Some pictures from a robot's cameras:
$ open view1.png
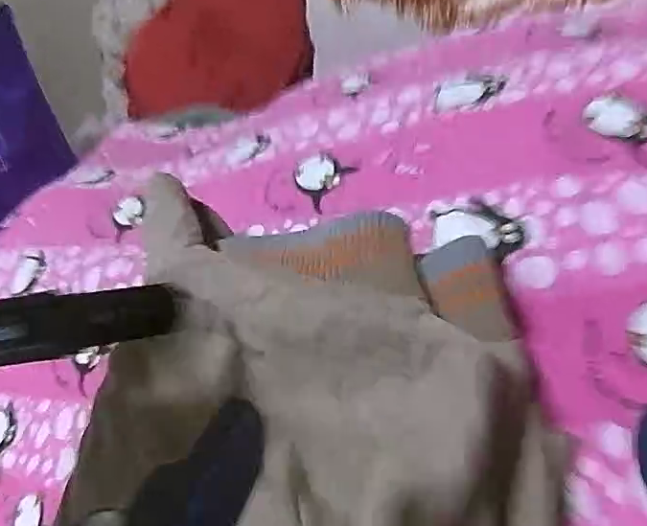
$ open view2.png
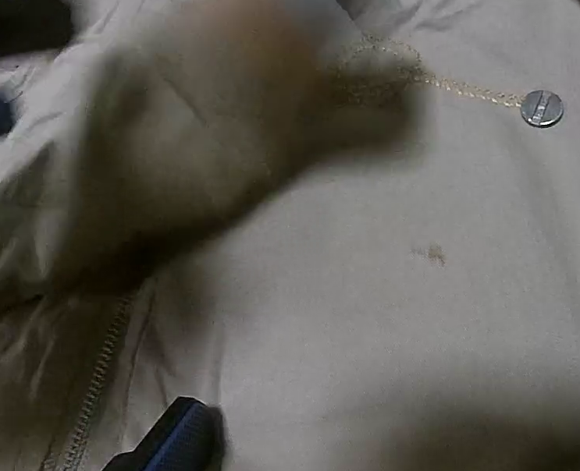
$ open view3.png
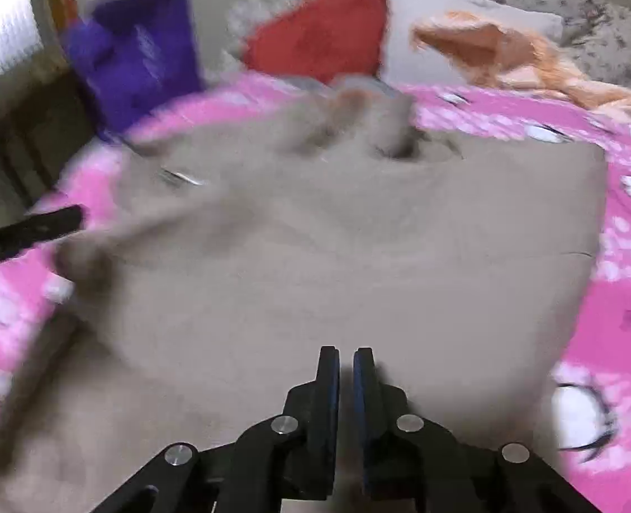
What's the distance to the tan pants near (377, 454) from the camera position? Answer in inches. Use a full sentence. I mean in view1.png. Measured from the camera, the tan pants near (377, 454) are 7.5 inches away.
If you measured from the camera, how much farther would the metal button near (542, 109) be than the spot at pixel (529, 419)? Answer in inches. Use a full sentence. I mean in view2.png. Relative to the spot at pixel (529, 419), the metal button near (542, 109) is further back by 1.9 inches.
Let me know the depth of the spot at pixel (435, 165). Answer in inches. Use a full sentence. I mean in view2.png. From where the picture was taken, the spot at pixel (435, 165) is about 5.4 inches away.
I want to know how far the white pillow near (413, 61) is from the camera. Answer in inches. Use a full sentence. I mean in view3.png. The scene depth at the white pillow near (413, 61) is 23.3 inches.
